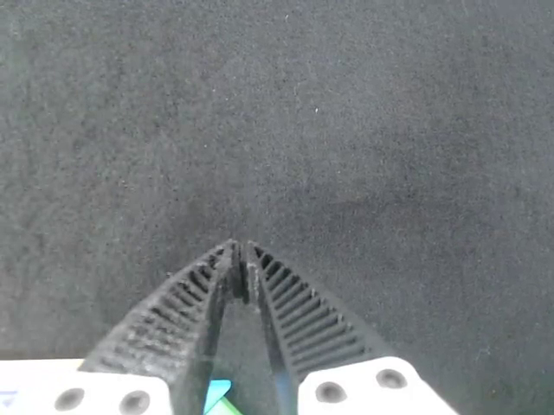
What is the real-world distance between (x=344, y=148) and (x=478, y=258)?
79mm

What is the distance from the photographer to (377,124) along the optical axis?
0.18 meters

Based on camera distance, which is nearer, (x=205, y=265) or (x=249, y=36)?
(x=205, y=265)

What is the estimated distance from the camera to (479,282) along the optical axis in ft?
0.58

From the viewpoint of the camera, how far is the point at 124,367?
3.24 inches

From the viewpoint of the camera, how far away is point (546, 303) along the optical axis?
7.03 inches

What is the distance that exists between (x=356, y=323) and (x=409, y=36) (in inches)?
5.97

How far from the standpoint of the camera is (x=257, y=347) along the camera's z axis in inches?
6.72

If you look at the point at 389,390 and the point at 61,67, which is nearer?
the point at 389,390

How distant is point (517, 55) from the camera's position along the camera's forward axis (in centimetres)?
19.1

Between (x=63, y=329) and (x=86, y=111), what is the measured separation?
9.6 cm

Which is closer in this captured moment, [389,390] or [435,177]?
[389,390]

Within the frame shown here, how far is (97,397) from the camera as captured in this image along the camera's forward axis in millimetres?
73

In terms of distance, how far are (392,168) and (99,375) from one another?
146 mm

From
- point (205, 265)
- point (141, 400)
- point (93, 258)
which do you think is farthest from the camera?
point (93, 258)

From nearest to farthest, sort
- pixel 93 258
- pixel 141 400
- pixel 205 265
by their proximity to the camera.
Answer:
pixel 141 400
pixel 205 265
pixel 93 258

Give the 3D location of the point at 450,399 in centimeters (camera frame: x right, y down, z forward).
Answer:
(7.8, 8.6, 17.2)

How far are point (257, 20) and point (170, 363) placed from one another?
0.524 feet

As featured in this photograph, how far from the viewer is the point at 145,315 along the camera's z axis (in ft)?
0.32

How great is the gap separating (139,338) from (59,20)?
0.16m

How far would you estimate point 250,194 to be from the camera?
17.8 cm

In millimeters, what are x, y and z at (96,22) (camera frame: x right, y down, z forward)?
(-82, -84, 183)

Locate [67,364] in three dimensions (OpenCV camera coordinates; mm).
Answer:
(-85, 68, 165)
